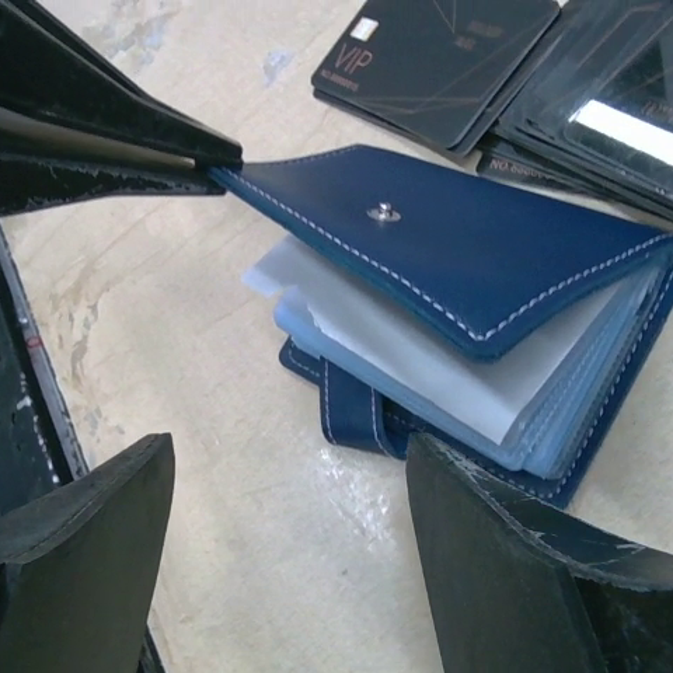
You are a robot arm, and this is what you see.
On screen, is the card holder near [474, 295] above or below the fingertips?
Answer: above
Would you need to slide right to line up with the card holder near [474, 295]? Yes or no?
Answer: yes
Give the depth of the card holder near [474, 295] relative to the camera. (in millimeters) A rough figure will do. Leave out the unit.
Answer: 116
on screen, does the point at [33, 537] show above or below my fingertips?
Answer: below
